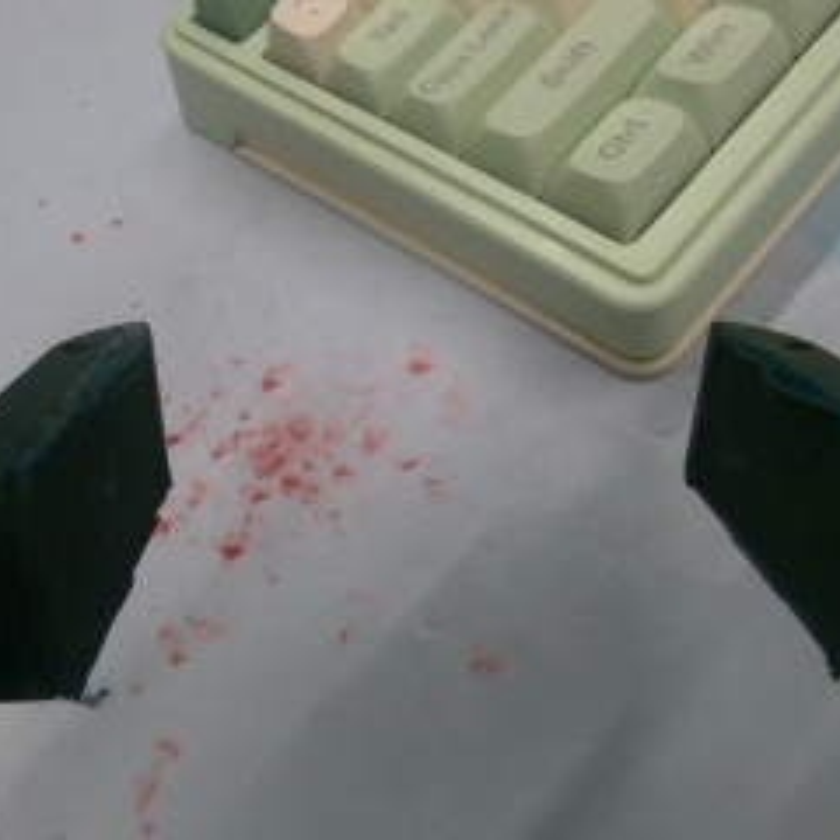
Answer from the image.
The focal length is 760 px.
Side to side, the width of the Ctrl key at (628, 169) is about 23 millimeters.
